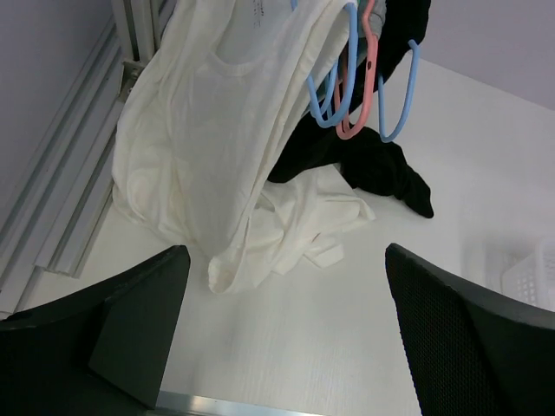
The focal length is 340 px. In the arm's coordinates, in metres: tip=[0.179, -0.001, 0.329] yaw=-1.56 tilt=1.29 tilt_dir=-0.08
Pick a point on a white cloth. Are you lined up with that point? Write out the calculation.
White cloth: at (206, 123)
Going straight down, the gripper lands at: (217, 319)
Error right in the image ≈ -0.039 m
Error up in the image ≈ 0.180 m
Image right, in the arm's axes = (cos(yaw), sin(yaw)) = (cos(-1.56), sin(-1.56)) = (0.011, -1.000)
Image up, in the arm's axes = (-sin(yaw), cos(yaw)) = (1.000, 0.011)
Move = error right × image right + error up × image up = -0.039 × (0.011, -1.000) + 0.180 × (1.000, 0.011) = (0.180, 0.041) m
Target = tip + move = (0.179, -0.001) + (0.180, 0.041) = (0.359, 0.040) m
Length of the move = √(0.180² + 0.041²) = 0.185 m
Lined up (within 0.02 m)? 0.185 ≥ 0.02, so no
